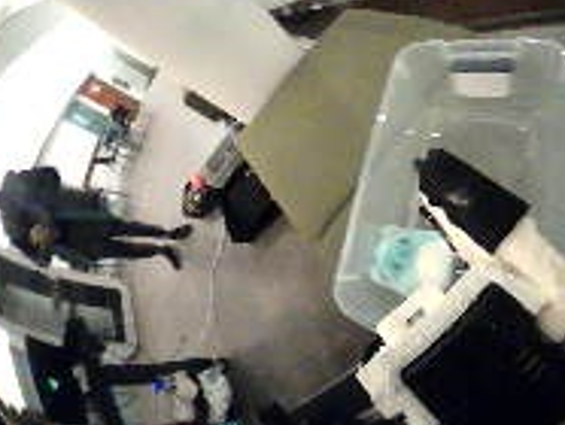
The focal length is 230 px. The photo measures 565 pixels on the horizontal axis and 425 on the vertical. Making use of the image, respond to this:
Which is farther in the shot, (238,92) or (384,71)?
(238,92)

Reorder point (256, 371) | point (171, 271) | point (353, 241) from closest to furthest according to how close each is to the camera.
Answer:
point (353, 241)
point (256, 371)
point (171, 271)

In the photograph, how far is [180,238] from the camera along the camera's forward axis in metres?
2.104

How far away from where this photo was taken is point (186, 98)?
1.746 m

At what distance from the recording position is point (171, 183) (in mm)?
2755

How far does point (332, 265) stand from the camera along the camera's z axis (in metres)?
0.545

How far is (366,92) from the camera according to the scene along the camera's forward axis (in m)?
0.552

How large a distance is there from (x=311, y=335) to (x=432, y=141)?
3.370 feet

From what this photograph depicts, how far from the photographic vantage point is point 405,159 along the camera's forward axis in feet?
1.259

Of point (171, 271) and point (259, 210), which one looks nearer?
point (259, 210)

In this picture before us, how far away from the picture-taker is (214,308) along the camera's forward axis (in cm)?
162.7

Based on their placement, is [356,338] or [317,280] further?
[317,280]

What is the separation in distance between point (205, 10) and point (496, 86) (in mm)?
1035

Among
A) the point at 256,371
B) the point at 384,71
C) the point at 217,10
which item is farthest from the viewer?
the point at 256,371

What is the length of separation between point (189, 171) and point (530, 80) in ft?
8.740

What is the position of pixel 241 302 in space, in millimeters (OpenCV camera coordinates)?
(-269, 558, 1439)

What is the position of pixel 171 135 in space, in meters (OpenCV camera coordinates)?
(-1.745, -1.099, 3.316)

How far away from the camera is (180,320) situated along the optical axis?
1.942 meters

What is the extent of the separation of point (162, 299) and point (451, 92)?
2.757m

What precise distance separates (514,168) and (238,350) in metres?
1.637

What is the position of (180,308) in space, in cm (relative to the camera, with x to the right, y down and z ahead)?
(-92.0, 85.1, 196.7)

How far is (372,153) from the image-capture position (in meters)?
0.317

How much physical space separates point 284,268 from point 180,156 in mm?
2212
